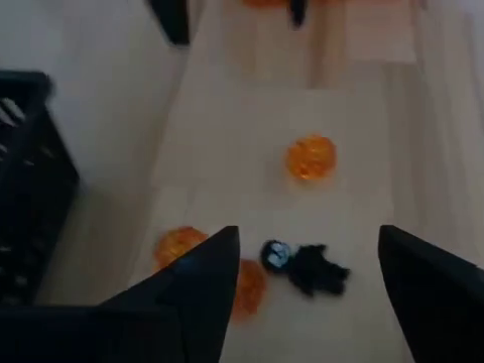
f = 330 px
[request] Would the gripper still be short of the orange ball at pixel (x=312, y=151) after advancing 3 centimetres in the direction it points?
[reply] yes
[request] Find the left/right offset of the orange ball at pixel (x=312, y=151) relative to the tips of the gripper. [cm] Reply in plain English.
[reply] From here, 0.5 centimetres to the right.
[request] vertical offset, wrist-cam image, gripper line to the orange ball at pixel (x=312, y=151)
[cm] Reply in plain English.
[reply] A correction of 1.7 centimetres up.
